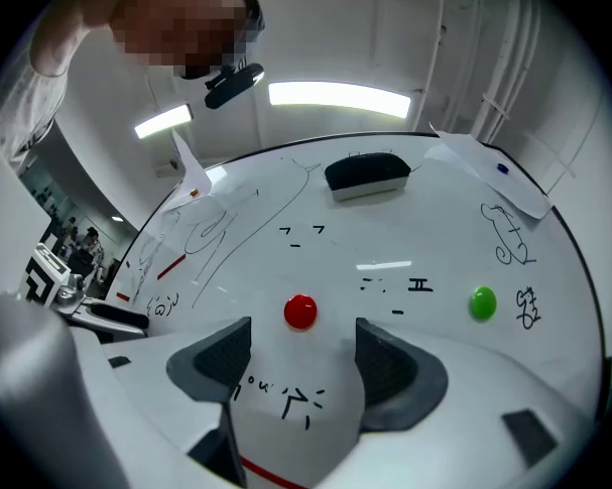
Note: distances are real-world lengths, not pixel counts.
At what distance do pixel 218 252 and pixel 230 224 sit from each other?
0.056 m

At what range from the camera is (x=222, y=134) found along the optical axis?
2.023m

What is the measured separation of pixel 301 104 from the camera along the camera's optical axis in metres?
1.071

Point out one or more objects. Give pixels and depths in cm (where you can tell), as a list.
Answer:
- green magnet (483, 302)
- round red magnet (299, 312): 13.1 cm
- black board eraser (369, 173): 18.1 cm

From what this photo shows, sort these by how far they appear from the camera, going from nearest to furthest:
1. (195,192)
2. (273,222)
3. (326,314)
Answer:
(326,314)
(273,222)
(195,192)

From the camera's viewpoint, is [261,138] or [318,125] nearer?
[318,125]

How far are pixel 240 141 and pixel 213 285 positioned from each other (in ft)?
9.108

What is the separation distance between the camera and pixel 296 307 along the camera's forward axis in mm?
134

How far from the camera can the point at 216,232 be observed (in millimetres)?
237

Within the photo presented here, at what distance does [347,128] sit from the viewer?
168.8 cm

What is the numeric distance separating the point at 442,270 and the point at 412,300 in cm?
4.6

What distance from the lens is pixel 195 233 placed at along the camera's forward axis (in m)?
0.255

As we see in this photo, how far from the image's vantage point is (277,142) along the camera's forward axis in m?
2.022

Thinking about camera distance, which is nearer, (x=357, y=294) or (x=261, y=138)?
(x=357, y=294)

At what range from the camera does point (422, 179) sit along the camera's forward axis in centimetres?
19.4

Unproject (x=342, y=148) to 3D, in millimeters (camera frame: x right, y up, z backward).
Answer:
(83, 217, -307)

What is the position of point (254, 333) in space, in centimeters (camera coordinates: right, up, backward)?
(-4.9, -8.6, -13.1)

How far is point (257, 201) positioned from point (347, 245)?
18.0 centimetres
